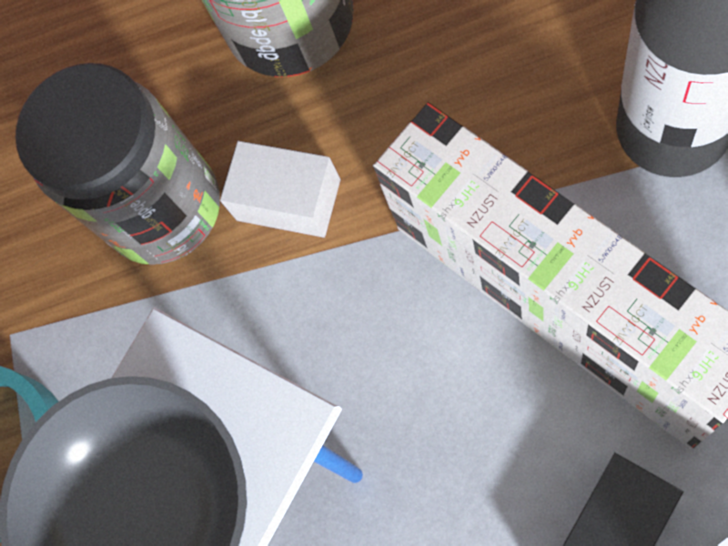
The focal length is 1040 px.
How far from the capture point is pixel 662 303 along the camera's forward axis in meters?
0.43

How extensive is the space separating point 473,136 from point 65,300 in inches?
9.98

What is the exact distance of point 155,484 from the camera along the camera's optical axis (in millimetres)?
394

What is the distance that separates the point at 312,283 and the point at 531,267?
0.490 ft

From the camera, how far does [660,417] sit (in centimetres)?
48.9

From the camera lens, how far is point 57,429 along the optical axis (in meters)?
0.39

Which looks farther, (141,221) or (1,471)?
(1,471)

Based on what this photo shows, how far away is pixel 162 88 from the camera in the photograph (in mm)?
606

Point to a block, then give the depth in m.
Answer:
(281, 188), 0.541 m

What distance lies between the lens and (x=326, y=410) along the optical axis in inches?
15.59

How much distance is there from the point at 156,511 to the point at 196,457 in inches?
0.98

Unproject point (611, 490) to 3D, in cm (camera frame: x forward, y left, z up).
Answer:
(47.3, -11.2, -9.8)

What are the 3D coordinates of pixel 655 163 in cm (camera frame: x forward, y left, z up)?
(53.1, -14.9, 5.6)

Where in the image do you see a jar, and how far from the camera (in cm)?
(117, 163), 46.8 cm

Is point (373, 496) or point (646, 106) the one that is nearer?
point (646, 106)

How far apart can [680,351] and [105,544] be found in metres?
0.24

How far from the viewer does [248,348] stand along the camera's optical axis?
0.55m

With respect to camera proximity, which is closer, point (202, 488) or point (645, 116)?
point (202, 488)

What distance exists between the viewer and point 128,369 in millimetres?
414

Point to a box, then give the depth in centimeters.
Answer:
(561, 273), 44.3 centimeters
